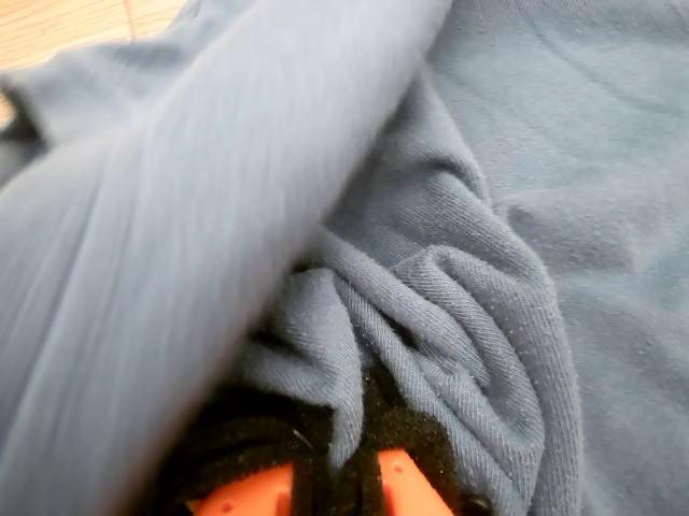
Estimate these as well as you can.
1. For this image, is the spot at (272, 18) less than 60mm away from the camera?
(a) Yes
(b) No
(b) No
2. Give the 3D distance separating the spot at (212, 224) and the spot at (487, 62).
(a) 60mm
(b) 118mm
(b) 118mm
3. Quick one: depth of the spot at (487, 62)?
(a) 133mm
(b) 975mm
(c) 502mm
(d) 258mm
(a) 133mm
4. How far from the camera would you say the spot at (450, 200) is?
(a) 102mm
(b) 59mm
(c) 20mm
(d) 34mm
(a) 102mm
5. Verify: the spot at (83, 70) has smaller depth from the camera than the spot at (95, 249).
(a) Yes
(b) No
(b) No
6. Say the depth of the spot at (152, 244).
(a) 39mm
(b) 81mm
(b) 81mm
